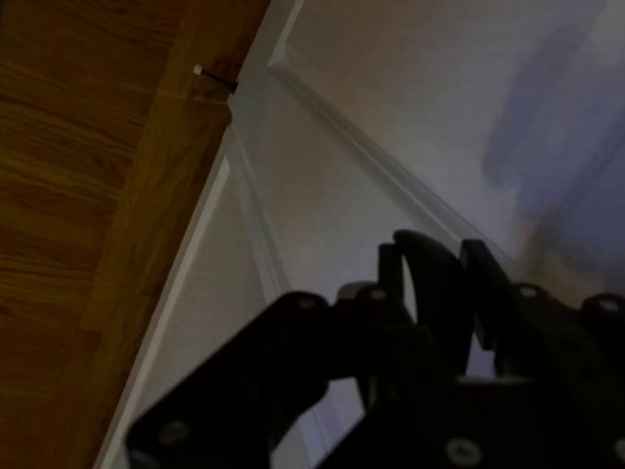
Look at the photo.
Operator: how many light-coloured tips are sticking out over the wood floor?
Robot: just one
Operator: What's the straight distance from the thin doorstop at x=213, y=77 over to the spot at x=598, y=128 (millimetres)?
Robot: About 816 mm
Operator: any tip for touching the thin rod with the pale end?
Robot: go gently from the pale tip, don't bend it sideways
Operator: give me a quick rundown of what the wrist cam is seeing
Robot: Dim, tilted view of a white panelled surface meeting a brown wood floor on the left. A thin dark rod with a pale tip sticks out over the wood near the top. The black gripper fills much of the bottom and right, and there's a soft shadow on the white surface at upper right.
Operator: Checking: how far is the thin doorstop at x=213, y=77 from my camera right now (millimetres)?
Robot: About 919 mm
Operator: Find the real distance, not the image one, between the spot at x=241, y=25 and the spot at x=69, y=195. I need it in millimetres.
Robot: About 465 mm
